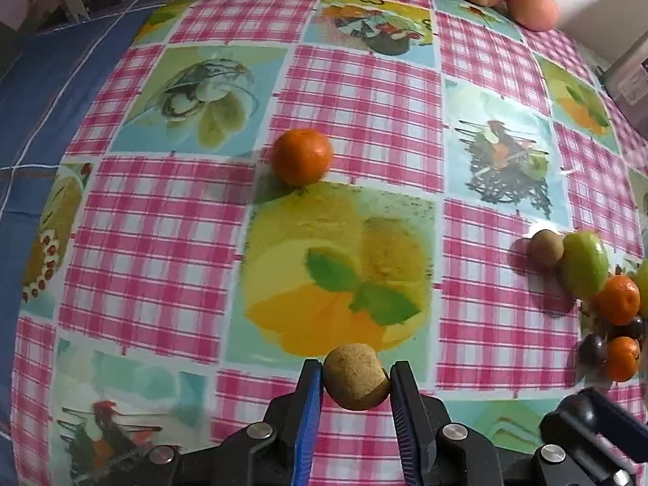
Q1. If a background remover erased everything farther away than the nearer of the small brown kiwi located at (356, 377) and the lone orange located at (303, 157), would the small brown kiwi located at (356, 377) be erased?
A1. No.

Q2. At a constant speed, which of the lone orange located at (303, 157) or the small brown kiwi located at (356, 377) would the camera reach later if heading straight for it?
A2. The lone orange.

